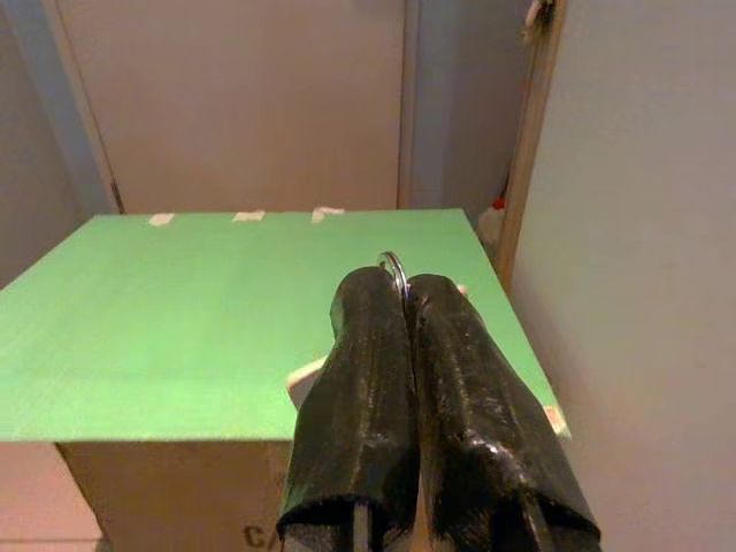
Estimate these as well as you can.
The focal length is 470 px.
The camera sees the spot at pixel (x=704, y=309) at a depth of 10.4 inches.
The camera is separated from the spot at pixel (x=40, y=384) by 16.7 inches.
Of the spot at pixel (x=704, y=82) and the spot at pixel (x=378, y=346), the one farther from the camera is the spot at pixel (x=704, y=82).
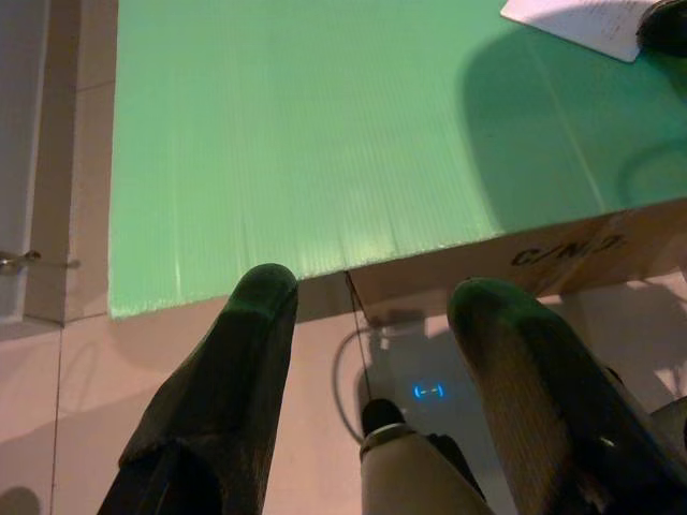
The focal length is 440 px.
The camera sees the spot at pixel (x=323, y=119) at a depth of 9.7 inches.
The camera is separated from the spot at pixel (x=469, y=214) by 8.5 inches.
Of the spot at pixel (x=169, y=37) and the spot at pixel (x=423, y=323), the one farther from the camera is the spot at pixel (x=423, y=323).
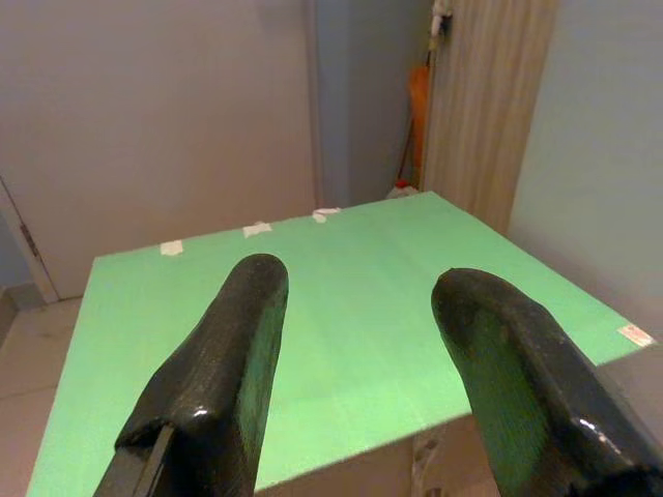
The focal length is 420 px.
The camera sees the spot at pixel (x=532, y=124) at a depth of 23.2 inches.
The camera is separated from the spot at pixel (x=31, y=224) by 43.7 inches.
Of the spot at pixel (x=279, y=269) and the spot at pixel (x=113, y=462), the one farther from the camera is the spot at pixel (x=279, y=269).
